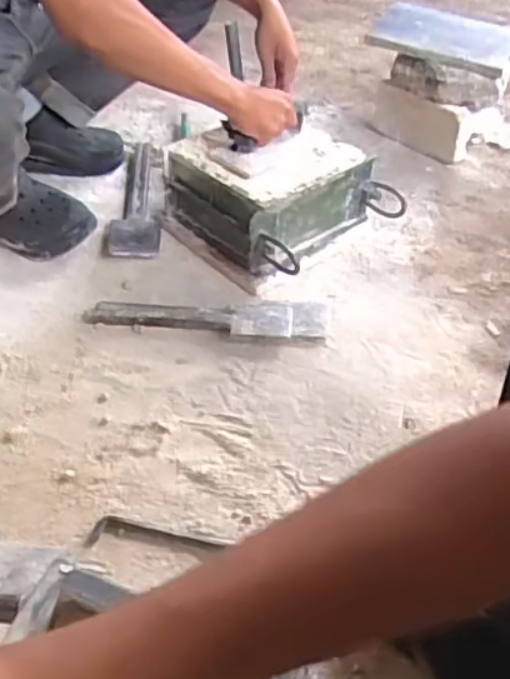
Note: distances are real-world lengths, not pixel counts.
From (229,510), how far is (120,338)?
29.6 centimetres

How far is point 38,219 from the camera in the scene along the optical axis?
1.009 m

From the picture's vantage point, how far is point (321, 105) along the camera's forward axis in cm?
139.2

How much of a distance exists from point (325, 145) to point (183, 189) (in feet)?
0.750

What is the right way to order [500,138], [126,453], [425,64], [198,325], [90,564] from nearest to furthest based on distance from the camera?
1. [90,564]
2. [126,453]
3. [198,325]
4. [425,64]
5. [500,138]

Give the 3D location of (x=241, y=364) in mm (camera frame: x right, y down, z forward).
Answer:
(-17, 32, 917)

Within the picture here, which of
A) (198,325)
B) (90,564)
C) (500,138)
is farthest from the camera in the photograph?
(500,138)

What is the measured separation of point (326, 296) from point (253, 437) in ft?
0.844

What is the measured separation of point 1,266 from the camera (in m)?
1.037

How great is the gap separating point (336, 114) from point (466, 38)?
0.292 m

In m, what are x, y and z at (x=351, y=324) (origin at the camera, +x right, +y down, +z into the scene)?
(0.134, -0.021, 0.957)

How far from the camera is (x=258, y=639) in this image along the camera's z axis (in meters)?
0.295

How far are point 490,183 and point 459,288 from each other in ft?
0.966

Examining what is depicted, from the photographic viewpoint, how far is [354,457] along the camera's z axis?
817 mm

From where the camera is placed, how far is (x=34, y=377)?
90.7 centimetres

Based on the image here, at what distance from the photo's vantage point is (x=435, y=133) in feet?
3.951

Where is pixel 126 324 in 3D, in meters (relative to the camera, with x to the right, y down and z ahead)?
(-0.173, -0.021, 0.955)

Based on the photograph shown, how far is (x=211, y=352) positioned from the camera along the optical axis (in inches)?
36.49

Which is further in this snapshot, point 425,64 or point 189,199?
point 425,64

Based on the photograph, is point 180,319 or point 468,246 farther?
point 468,246

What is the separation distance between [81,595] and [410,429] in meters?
0.429

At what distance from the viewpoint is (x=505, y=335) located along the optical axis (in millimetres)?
939

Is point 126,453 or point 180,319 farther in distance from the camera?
point 180,319
